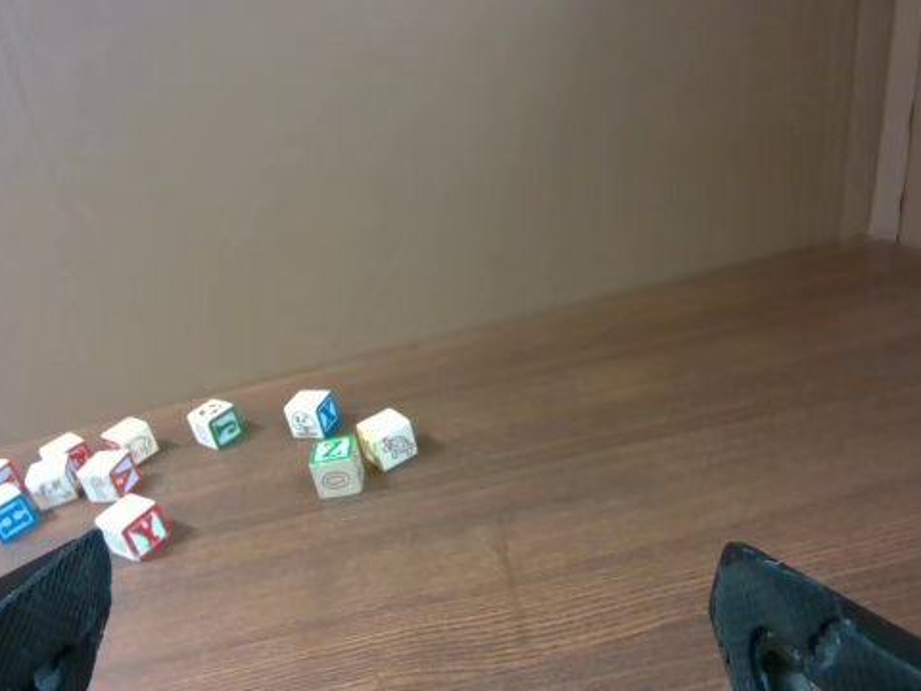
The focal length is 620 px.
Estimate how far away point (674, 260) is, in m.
0.647
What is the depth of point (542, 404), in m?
0.486
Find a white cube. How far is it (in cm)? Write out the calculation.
Pixel: (386, 430)
Edge pixels: (375, 415), (399, 463)
Apparent size = √((399 - 375)² + (463 - 415)²) = 54 px
True size ≈ 3.9 cm
Depth = focal length × true size / apparent size = 620 × 3.9 / 54 = 44.8 cm
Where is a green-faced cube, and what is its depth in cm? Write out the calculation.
Pixel: (334, 463)
Edge pixels: (330, 440), (342, 496)
Apparent size = √((342 - 330)² + (496 - 440)²) = 57 px
True size ≈ 4.0 cm
Depth = focal length × true size / apparent size = 620 × 4.0 / 57 = 43.5 cm
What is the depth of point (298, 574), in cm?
37.2
